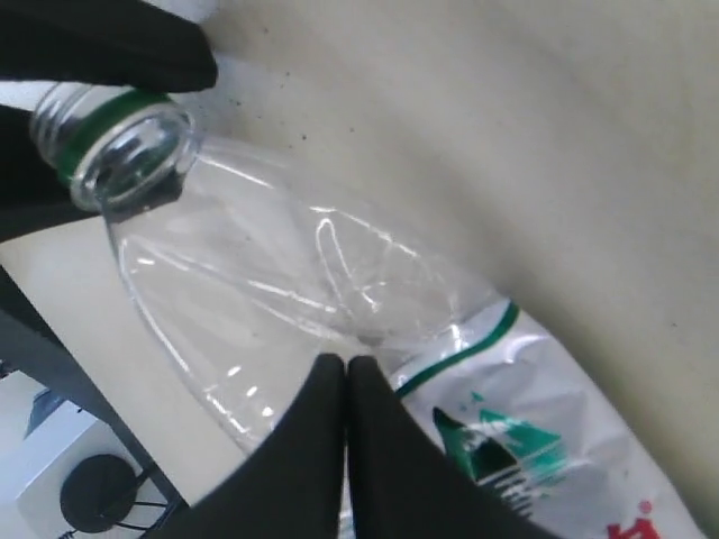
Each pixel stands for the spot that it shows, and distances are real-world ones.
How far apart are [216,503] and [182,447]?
7.02 inches

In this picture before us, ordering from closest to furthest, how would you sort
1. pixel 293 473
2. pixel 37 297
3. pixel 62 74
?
pixel 293 473
pixel 62 74
pixel 37 297

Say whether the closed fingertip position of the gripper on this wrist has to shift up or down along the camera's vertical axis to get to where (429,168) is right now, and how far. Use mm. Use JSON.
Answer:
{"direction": "up", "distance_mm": 45}

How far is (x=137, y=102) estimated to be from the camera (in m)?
0.117

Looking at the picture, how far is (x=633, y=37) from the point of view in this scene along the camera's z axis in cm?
7.1

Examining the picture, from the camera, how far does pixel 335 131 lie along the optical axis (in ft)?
0.352

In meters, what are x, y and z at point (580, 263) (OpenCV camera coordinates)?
(0.036, 0.003, 0.090)

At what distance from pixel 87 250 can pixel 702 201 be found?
0.187 m

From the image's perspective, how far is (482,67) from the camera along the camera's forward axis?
0.275 ft

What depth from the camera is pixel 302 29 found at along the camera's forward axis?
0.332ft

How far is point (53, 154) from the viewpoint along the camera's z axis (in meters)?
0.118

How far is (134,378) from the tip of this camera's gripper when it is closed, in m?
0.140

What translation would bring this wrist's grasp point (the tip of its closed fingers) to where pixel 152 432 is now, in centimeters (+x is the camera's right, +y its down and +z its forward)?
(-8.7, 4.9, 11.8)

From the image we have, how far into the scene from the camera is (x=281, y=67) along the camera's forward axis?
0.355 feet

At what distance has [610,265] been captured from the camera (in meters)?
0.087

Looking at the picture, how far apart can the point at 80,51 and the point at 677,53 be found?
0.097 metres

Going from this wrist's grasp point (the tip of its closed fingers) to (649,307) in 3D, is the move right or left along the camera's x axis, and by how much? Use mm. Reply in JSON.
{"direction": "right", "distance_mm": 46}

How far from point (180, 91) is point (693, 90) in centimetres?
9.7

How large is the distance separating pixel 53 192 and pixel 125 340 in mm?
106

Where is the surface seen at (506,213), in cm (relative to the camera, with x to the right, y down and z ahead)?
(2.5, -0.5, 9.3)

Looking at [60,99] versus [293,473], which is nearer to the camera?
[293,473]

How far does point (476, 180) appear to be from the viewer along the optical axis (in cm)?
9.3

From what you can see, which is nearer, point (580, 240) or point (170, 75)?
point (580, 240)

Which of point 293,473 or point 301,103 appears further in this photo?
point 301,103

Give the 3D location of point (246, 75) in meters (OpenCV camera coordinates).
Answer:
(-0.023, -0.035, 0.115)

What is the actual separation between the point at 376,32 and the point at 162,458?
0.219 m

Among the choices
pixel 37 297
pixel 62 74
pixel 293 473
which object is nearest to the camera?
pixel 293 473
